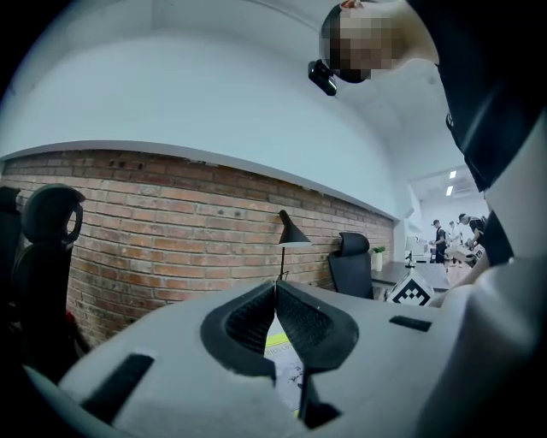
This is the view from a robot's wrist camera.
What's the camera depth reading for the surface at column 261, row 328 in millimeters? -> 84
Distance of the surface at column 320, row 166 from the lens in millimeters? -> 777
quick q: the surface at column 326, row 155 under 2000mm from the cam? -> Yes.
